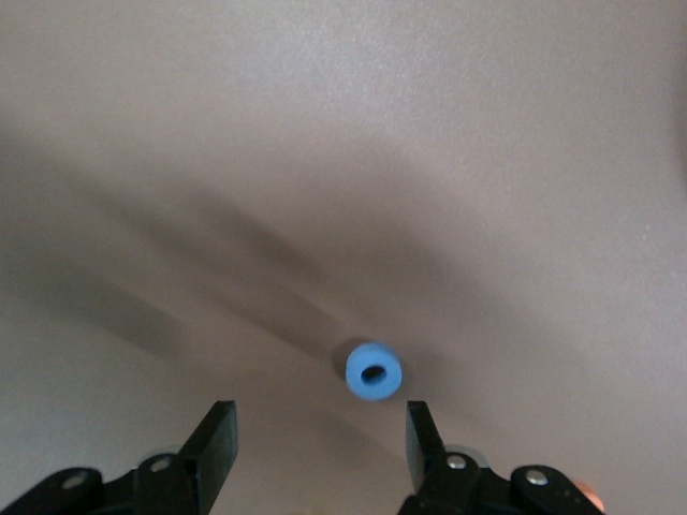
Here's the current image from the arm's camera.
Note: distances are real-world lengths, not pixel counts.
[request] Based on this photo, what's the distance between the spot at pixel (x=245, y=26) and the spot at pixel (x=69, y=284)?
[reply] I get 5.0 inches.
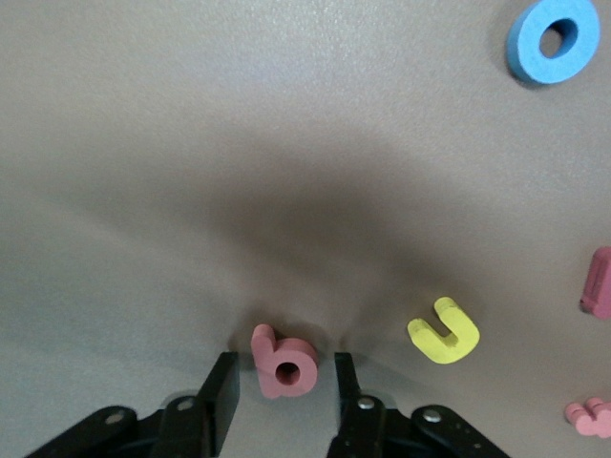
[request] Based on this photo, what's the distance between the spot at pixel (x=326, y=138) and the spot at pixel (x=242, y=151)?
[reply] I get 1.1 inches.
